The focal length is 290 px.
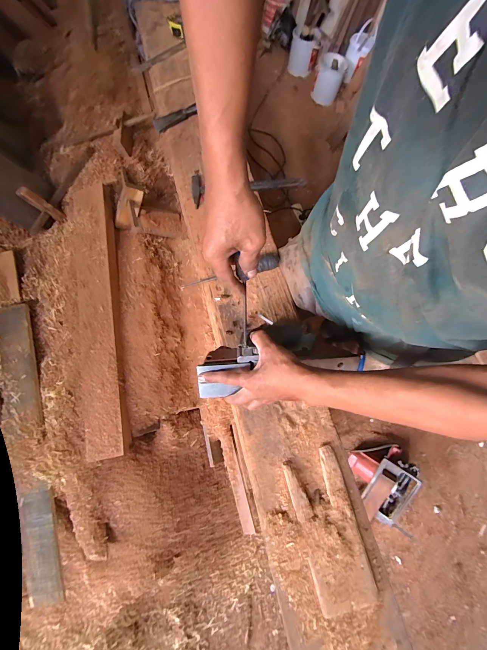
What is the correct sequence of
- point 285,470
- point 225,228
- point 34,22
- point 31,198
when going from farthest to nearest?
point 34,22 > point 31,198 > point 285,470 > point 225,228

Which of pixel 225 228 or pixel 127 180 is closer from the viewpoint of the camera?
pixel 225 228

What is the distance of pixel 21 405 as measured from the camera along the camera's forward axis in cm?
76.1

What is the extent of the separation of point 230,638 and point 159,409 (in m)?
0.898

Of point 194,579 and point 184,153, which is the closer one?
point 184,153

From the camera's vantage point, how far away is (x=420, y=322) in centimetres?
35.7

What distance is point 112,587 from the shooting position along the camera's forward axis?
0.839 metres

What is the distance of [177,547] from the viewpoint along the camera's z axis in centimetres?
86.0

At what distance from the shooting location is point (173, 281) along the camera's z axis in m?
0.912

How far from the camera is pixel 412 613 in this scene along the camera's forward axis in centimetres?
105.9

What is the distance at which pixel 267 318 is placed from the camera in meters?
0.668

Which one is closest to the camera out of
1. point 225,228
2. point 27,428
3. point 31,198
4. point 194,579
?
point 225,228

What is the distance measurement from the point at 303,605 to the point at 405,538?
2.945 feet

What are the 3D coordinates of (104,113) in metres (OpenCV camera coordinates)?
(-0.507, -0.772, 1.058)

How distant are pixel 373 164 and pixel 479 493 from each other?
5.036 ft

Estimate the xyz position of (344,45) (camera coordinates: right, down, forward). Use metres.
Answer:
(0.672, -1.862, 1.933)

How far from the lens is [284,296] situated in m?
0.686

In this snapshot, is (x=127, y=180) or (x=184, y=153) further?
(x=127, y=180)

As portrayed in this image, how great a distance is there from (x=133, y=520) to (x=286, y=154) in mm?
1929

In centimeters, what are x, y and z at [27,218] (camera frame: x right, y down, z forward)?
(-70.6, -34.6, 94.7)

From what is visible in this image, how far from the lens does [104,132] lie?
1022mm

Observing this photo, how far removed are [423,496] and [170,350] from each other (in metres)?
1.195

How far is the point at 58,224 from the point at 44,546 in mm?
898
